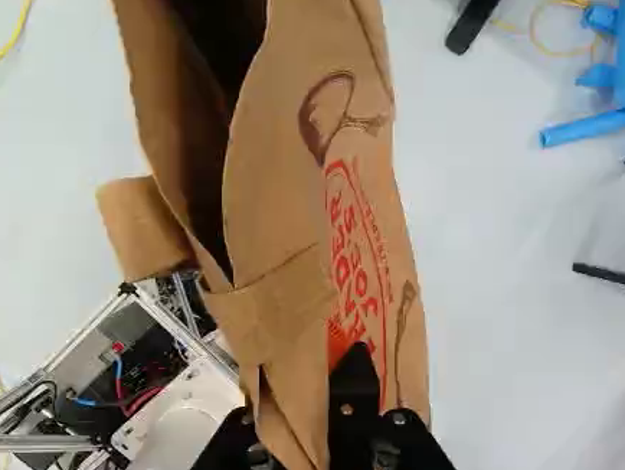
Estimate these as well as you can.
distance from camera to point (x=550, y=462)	119.8 cm.
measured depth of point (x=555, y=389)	115.8 cm.
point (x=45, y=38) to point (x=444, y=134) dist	120.7 cm.
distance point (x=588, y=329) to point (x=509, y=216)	50.0 cm.
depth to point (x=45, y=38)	107.0 cm.
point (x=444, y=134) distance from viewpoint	106.9 cm.
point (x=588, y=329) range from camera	112.2 cm.
